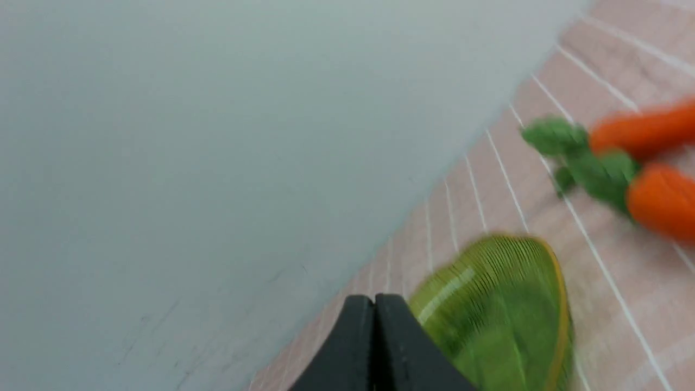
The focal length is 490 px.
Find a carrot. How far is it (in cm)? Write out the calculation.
Location: (648, 133)
Opposite edges: (640, 113), (649, 158)
Size in pixels = √((649 - 640)² + (158 - 113)²) = 46 px
True size ≈ 3.1 cm
Distance = focal length × true size / size in pixels = 490 × 3.1 / 46 = 33.0 cm
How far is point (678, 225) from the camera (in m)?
0.262
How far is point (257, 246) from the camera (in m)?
0.721
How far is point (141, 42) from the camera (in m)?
0.595
